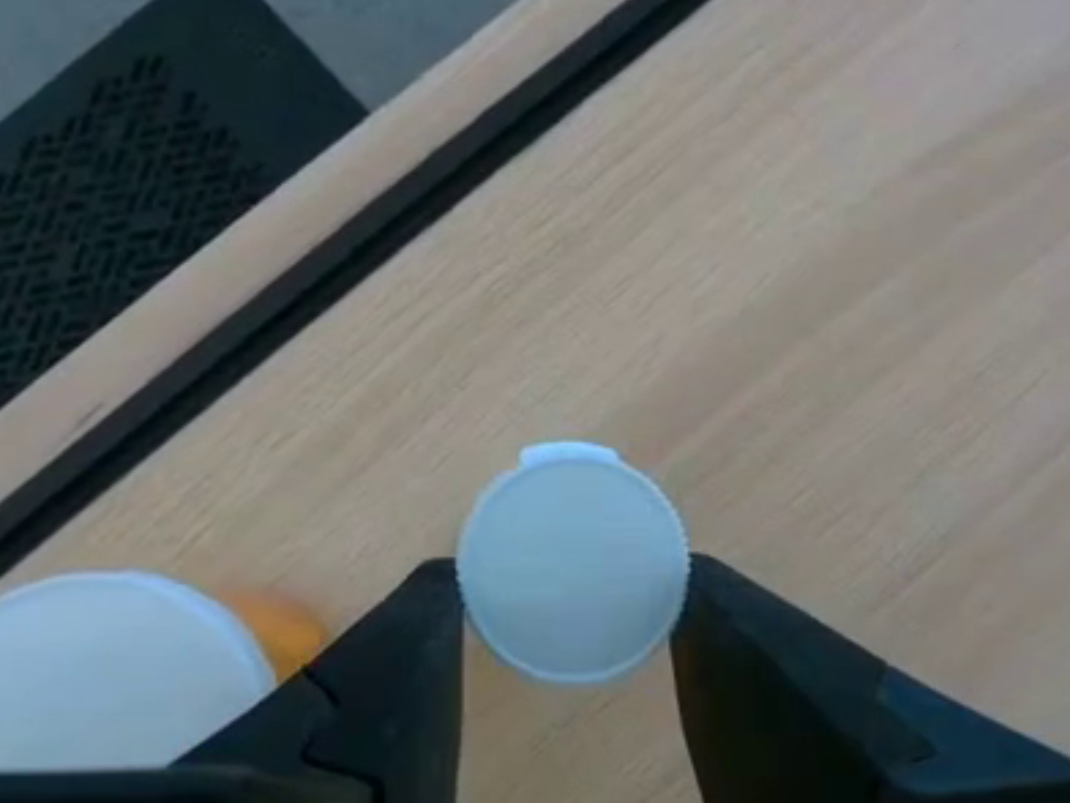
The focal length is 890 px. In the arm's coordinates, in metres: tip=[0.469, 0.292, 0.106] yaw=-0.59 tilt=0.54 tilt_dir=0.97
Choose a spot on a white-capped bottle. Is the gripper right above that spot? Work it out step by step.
White-capped bottle: pixel (571, 561)
Going straight down, the gripper lands at: (562, 599)
Error right in the image ≈ -0.001 m
Error up in the image ≈ 0.004 m
Image right, in the arm's axes = (cos(yaw), sin(yaw)) = (cos(-0.59), sin(-0.59)) = (0.831, -0.556)
Image up, in the arm's axes = (-sin(yaw), cos(yaw)) = (0.556, 0.831)
Move = error right * image right + error up * image up = -0.001 * (0.831, -0.556) + 0.004 * (0.556, 0.831) = (0.001, 0.004) m
Goal = tip + move = (0.469, 0.292) + (0.001, 0.004) = (0.470, 0.296) m
Length of the move = sqrt(0.001^2 + 0.004^2) = 0.004 m
Lined up (within 0.02 m)? 0.004 < 0.02, so yes
